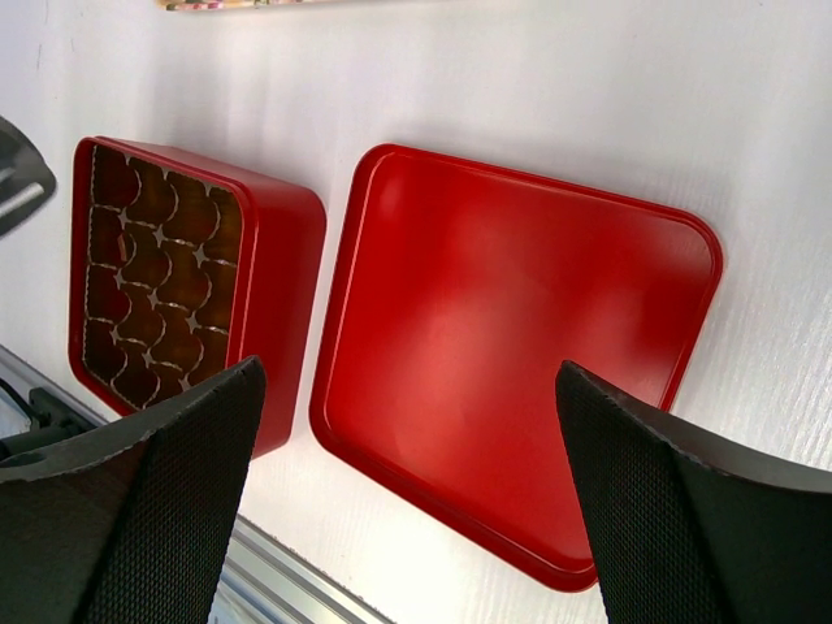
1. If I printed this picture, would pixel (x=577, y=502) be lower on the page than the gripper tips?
Yes.
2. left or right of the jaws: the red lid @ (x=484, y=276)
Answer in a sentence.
Measured against the claw, the red lid @ (x=484, y=276) lies right.
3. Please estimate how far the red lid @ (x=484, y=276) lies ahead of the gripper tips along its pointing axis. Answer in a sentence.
Looking down the gripper's axis, the fingertips are behind the red lid @ (x=484, y=276) by 0.095 m.
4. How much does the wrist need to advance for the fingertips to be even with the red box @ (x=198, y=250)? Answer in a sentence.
Projected onto the approach axis, the distance from the fingertips to the red box @ (x=198, y=250) comes to 0.139 m.
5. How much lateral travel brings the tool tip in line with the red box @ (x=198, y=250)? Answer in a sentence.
The off-center distance of the red box @ (x=198, y=250) from the gripper centerline is 0.129 m to the left.
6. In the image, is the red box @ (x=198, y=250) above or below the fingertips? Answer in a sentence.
The red box @ (x=198, y=250) appears above the fingertips in the image.
